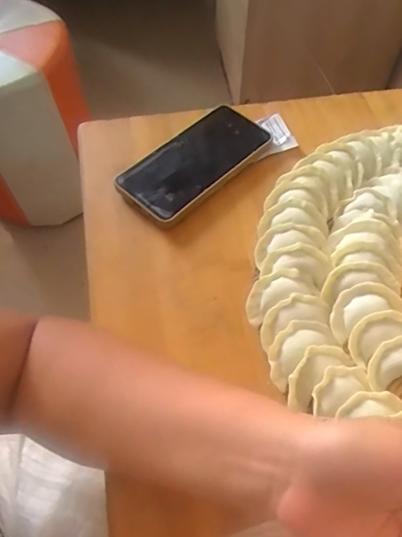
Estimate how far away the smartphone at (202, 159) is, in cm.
45.6
